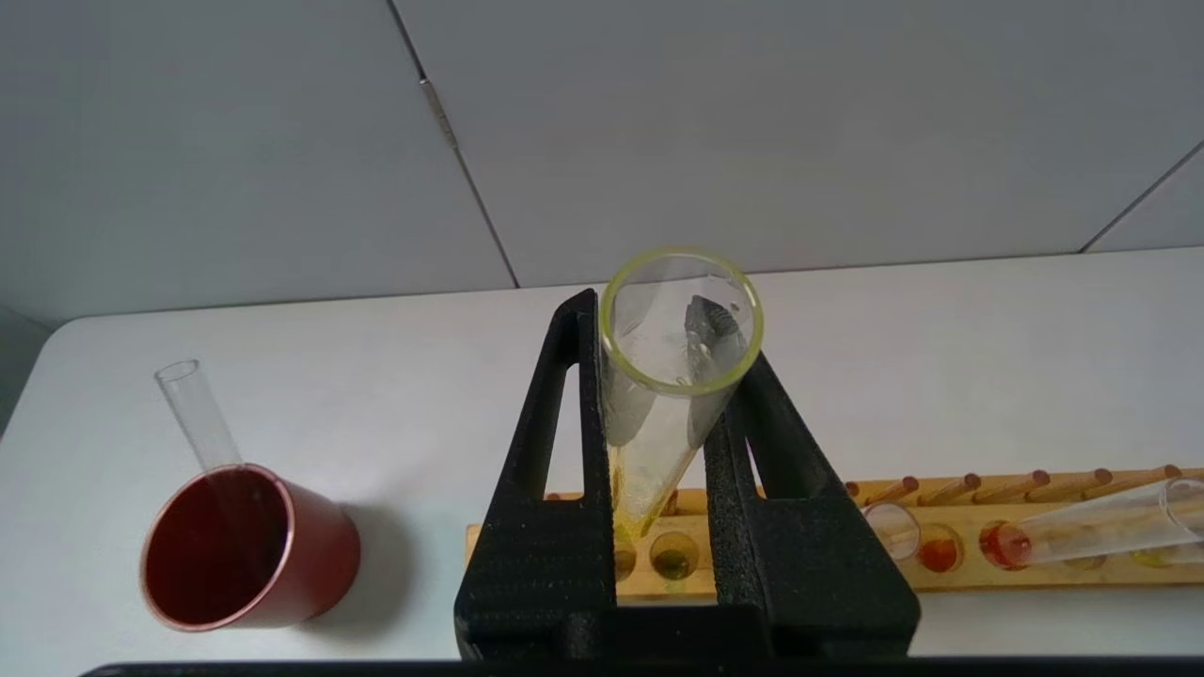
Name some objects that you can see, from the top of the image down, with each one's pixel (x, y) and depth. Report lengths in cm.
wooden test tube rack: [961, 507], 28.3 cm
red cup: [244, 545], 36.9 cm

